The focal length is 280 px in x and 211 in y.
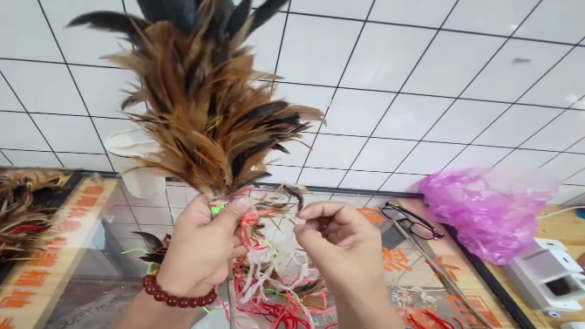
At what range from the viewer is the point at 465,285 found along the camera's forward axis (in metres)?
0.483

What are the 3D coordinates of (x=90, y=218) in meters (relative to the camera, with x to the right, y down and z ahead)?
(-0.361, 0.121, 0.431)

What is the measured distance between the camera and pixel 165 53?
0.689 ft

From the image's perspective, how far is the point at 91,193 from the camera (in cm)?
49.0

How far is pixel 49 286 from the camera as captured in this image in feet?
0.998

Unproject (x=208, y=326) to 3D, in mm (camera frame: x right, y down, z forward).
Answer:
(-145, 381, 405)

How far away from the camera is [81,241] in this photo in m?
0.386

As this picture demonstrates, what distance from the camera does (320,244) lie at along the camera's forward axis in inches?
8.55

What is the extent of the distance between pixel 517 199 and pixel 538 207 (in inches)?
1.52

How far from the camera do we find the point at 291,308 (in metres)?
0.338

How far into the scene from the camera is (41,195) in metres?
0.437

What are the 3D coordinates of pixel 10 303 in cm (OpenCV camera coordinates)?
(-37.8, 23.9, 26.9)

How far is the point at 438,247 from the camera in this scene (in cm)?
56.9

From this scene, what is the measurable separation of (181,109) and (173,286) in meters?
0.176

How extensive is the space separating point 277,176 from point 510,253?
18.82 inches
